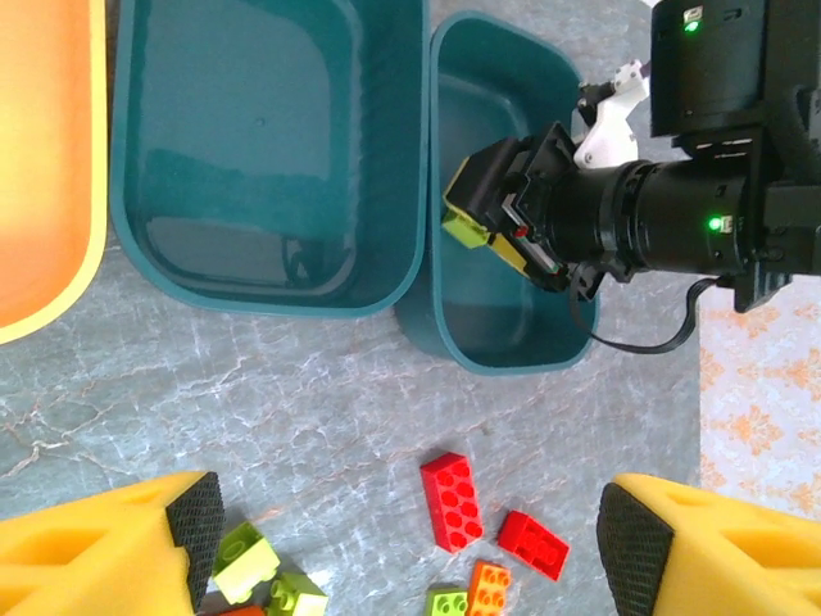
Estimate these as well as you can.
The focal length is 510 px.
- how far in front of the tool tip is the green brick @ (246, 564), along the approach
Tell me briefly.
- 11.3 cm.
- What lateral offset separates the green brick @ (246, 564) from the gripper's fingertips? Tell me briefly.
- 8.8 cm left or so.
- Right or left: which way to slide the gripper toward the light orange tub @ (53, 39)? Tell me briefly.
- Easy: left.
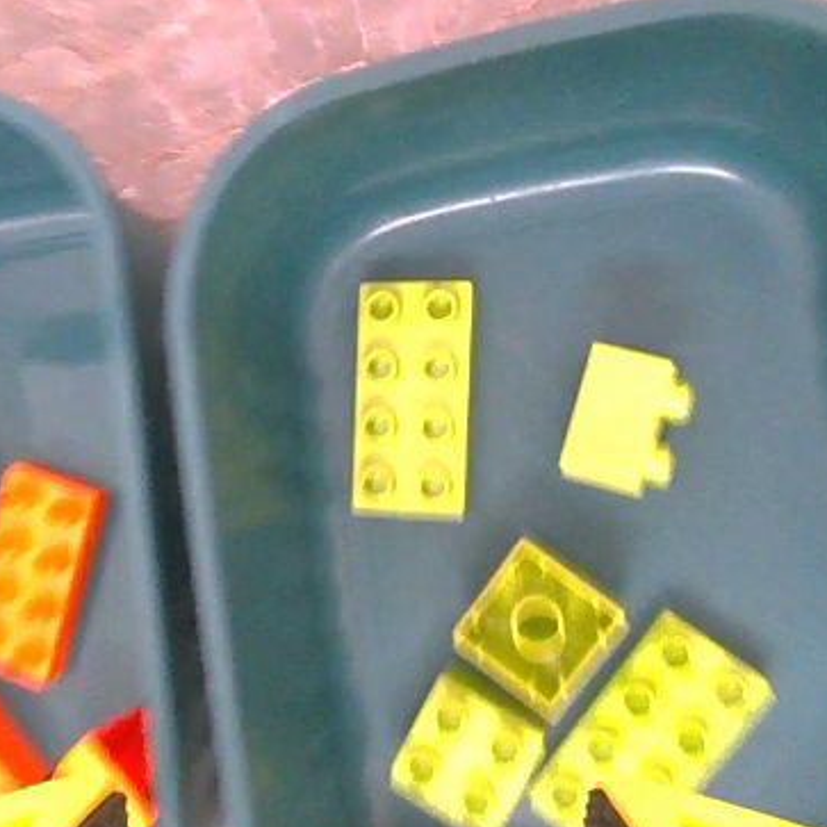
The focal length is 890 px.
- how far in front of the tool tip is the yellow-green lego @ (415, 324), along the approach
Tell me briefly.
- 16.8 cm.
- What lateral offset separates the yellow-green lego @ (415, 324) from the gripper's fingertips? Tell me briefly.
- 1.7 cm right or so.
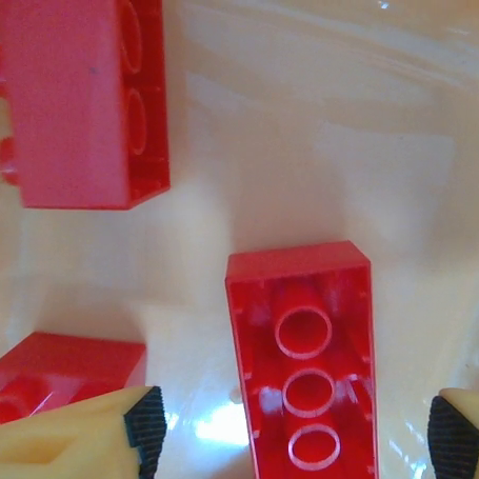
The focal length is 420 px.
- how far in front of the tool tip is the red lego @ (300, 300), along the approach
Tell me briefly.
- 1.0 cm.
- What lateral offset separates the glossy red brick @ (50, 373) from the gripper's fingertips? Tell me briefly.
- 5.8 cm left or so.
